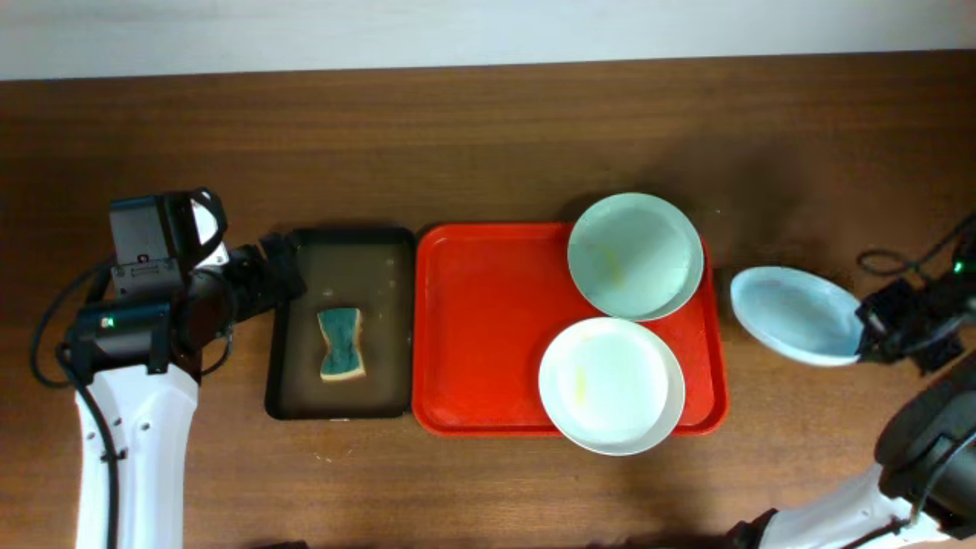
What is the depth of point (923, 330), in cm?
72.5
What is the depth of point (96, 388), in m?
0.451
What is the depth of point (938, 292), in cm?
69.7
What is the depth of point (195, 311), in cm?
50.2
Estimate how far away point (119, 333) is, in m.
0.468
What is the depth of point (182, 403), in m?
0.470
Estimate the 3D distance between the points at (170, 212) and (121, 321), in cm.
10.3
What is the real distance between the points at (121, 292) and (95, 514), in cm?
17.4
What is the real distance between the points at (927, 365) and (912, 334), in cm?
3.6
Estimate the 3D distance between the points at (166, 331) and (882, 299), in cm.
71.9
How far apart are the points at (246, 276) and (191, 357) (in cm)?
16.3
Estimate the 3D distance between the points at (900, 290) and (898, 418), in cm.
30.8
